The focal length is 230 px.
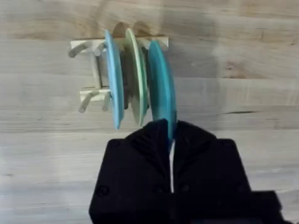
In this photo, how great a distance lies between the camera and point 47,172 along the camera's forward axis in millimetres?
389

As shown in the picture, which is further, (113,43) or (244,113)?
(244,113)

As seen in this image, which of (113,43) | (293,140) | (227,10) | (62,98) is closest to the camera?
(113,43)

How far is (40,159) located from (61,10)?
228 mm

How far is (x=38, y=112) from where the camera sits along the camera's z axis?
0.35m

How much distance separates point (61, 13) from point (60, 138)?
0.596 ft

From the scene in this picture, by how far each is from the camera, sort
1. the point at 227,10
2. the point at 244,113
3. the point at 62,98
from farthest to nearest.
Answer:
the point at 244,113 → the point at 62,98 → the point at 227,10

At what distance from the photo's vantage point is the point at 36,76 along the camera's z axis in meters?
0.33

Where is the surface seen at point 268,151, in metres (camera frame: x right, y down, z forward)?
(0.220, 0.073, 0.405)

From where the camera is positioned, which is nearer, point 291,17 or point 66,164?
point 291,17

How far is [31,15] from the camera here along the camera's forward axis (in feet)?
0.98

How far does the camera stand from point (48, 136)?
1.193 feet

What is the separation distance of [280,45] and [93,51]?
0.28 m

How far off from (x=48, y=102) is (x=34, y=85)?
0.03 m

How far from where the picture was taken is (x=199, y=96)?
35.5 centimetres

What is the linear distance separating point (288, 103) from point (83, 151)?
349mm

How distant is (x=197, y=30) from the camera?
1.037ft

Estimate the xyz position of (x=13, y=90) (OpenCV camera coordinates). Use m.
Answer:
(-0.188, -0.030, 0.334)

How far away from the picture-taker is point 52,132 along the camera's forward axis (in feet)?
1.19

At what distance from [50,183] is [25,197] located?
0.164 ft

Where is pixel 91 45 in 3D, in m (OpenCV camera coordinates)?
(-0.075, -0.086, 0.302)

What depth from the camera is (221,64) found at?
1.105 feet

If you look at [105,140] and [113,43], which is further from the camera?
[105,140]
